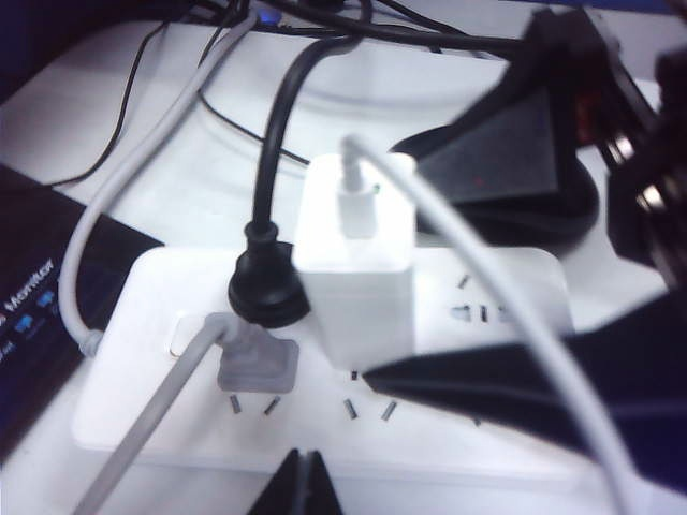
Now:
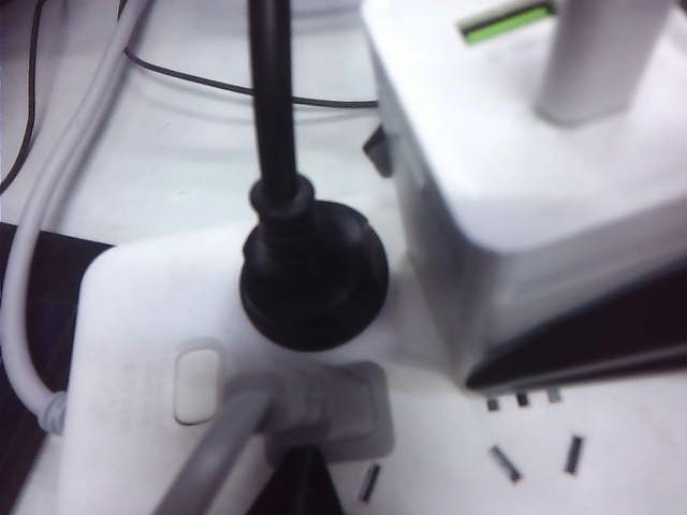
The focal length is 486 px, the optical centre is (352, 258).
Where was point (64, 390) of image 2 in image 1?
[102, 330]
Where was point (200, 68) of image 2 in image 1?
[251, 119]
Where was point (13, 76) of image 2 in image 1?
[110, 86]
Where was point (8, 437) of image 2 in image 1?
[57, 353]
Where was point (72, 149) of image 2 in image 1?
[143, 160]
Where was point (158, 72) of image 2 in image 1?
[215, 114]
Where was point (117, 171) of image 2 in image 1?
[172, 184]
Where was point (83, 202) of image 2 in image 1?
[142, 201]
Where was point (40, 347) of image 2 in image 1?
[92, 298]
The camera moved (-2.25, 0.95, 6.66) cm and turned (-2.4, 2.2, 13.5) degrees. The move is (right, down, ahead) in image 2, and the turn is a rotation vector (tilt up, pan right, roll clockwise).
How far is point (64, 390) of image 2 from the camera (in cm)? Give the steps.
Same point in image 1: (102, 330)
Lens distortion: small
Corrected for the turn = (102, 330) rotated by (2.4, -2.2, -13.5) degrees = (102, 370)
Disparity in x = 102 - 64 = 38 px
Pixels from centre = 102 - 352 = -250 px
Depth = (focal length · move right - pixels from centre · move ahead) / disparity = (486 · (-2.25) - (-250) · 6.66) / 38 = (-1093.5 - (-1665)) / 38 = 571.5 / 38 = 15.0 cm
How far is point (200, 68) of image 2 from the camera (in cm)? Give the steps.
Same point in image 1: (251, 119)
Lens distortion: small
Corrected for the turn = (251, 119) rotated by (2.4, -2.2, -13.5) degrees = (197, 126)
Disparity in y = 126 - 68 = 58 px
Pixels from centre = 126 - 258 = -132 px
Depth = (focal length · move down - pixels from centre · move ahead) / disparity = (486 · 0.95 - (-132) · 6.66) / 58 = (461.7 - (-879.12)) / 58 = 1340.82 / 58 = 23.1 cm
